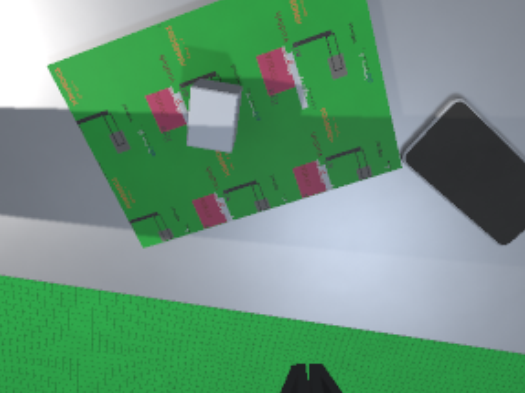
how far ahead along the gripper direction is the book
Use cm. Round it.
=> 26cm
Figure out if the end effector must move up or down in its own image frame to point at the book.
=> Up
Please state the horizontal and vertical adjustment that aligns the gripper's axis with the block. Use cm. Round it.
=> Left: 5cm, up: 4cm
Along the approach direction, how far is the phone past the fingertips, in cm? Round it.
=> 27cm
